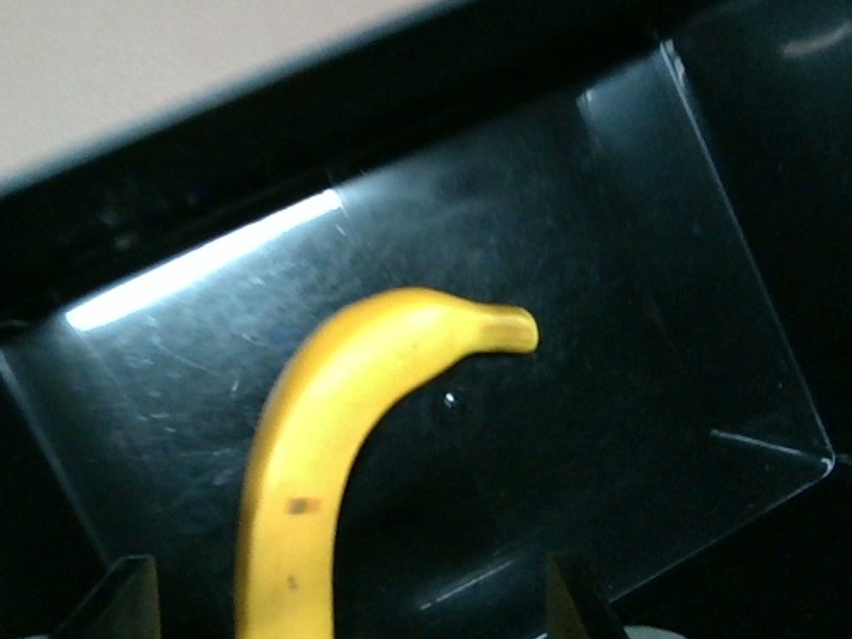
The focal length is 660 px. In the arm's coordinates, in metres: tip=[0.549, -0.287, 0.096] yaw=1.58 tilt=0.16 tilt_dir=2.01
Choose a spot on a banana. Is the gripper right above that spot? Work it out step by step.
Banana: pixel (316, 483)
Where the gripper would land: (340, 493)
Offset right in the image ≈ -0.008 m
Offset up in the image ≈ 0.005 m
Image right, in the arm's axes = (cos(yaw), sin(yaw)) = (cos(1.58), sin(1.58)) = (-0.009, 1.000)
Image up, in the arm's axes = (-sin(yaw), cos(yaw)) = (-1.000, -0.009)
Move = offset right × image right + offset up × image up = -0.008 × (-0.009, 1.000) + 0.005 × (-1.000, -0.009) = (-0.005, -0.008) m
New position = tip + move = (0.549, -0.287) + (-0.005, -0.008) = (0.544, -0.295) m
Length of the move = √((-0.005)² + (-0.008)²) = 0.009 m
Lined up (within 0.02 m)? 0.009 < 0.02, so yes
